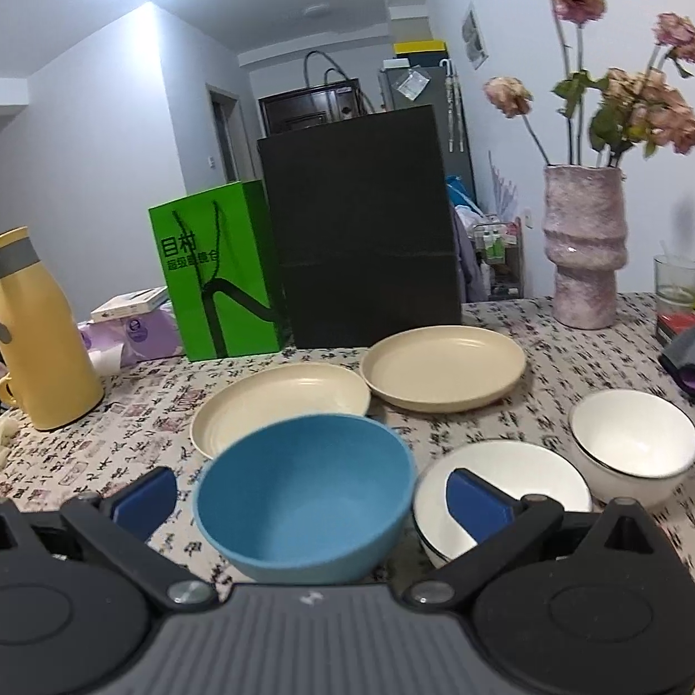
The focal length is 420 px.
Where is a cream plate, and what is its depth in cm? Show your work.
Pixel: (282, 392)
Endpoints: (190, 427), (361, 378)
Apparent size = sqrt((361 - 190)^2 + (427 - 378)^2) = 178 px
Actual size ≈ 20.3 cm
Depth = focal length * actual size / apparent size = 420 * 20.3 / 178 = 47.9 cm
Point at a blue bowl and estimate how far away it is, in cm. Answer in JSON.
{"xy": [309, 500], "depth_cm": 32.7}
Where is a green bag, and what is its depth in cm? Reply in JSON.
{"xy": [214, 237], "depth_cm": 60.1}
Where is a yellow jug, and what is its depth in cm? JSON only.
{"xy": [53, 382], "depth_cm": 54.9}
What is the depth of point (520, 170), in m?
1.66
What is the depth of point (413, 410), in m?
0.42
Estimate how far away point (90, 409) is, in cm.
60.5
